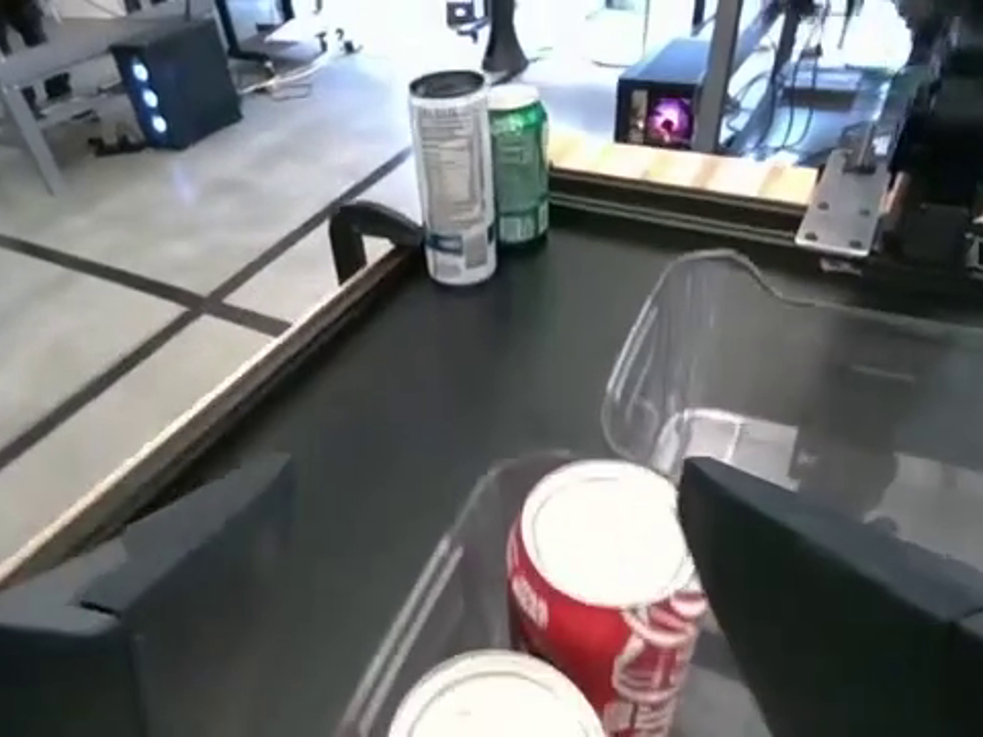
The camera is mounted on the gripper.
Starting your eye at the silver can near <447, 93> in the image and moving it to the red can near <607, 596>, does your gaze move right or left?
(A) right
(B) left
-> (A)
If you numbered the red can near <607, 596> and the silver can near <447, 93> from right to left, which would get number 1: the silver can near <447, 93> or the red can near <607, 596>?
(A) the silver can
(B) the red can
-> (B)
To crop the silver can near <447, 93> out of the photo while keeping the red can near <607, 596>, which edge should you trim from: bottom or top?
(A) top
(B) bottom
-> (A)
